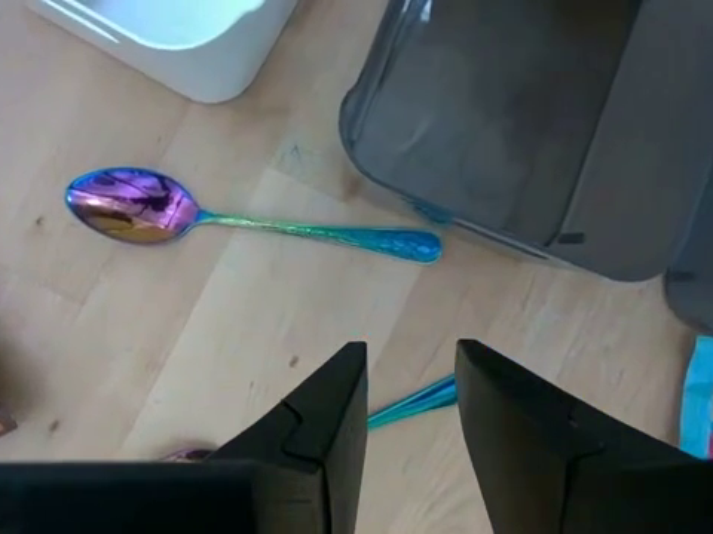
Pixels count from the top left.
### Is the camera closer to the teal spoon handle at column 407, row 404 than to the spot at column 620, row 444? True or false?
false

